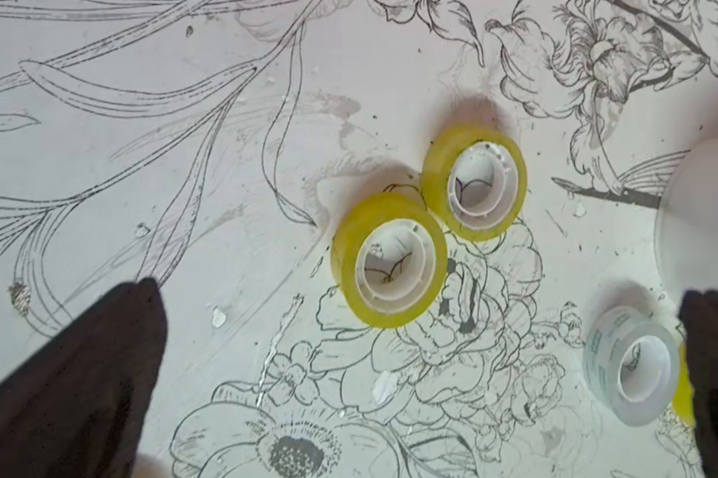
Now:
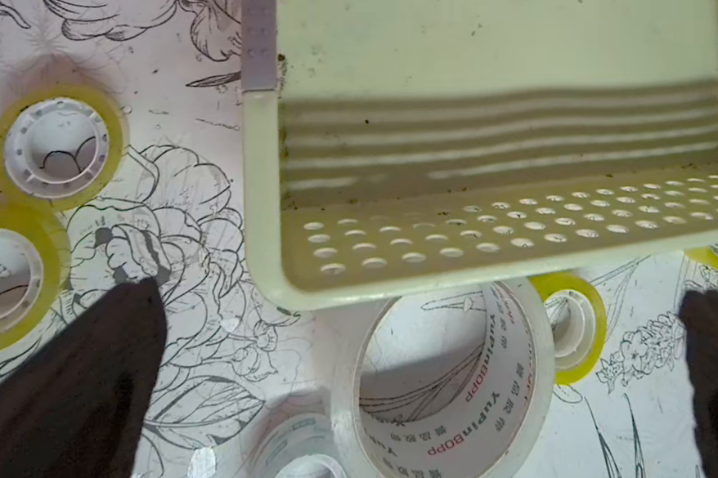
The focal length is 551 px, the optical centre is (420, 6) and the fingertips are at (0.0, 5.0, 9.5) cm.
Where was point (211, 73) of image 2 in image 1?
[570, 178]
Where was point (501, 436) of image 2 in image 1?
out of view
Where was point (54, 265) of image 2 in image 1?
[439, 280]
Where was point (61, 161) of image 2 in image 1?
[466, 191]
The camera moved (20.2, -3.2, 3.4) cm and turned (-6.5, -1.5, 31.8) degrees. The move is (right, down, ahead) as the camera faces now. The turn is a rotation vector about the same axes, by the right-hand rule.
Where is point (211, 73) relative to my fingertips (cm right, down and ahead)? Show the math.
In image 1: (570, 178)
Lens distortion: small
Corrected for the turn = (570, 178) rotated by (6.5, 1.5, -31.8) degrees = (633, 9)
Disparity in x = 633 - 211 = 422 px
Pixels from centre = 633 - 420 = 213 px
Depth = (focal length * move right - pixels from centre * move ahead) / disparity = (551 * 20.2 - 213 * 3.4) / 422 = (11130.2 - 724.2) / 422 = 10406 / 422 = 24.7 cm
Right of the camera: about -9.3 cm
Down from the camera: about 2.8 cm
From the fingertips = (right, down, depth) - fingertips = (-9.3, 2.8, 24.7) - (0.0, 5.0, 9.5) = (-9.3, -2.2, 15.2) cm
Between the fingers? no
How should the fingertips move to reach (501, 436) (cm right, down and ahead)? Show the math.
In image 1: out of view, so can't triangulate
Depth by eye: about 23.8 cm
Right of the camera: about 3.6 cm
Down from the camera: about 17.5 cm
From the fingertips = (right, down, depth) - fingertips = (3.6, 17.5, 23.8) - (0.0, 5.0, 9.5) = (3.6, 12.5, 14.3) cm
Between the fingers? no
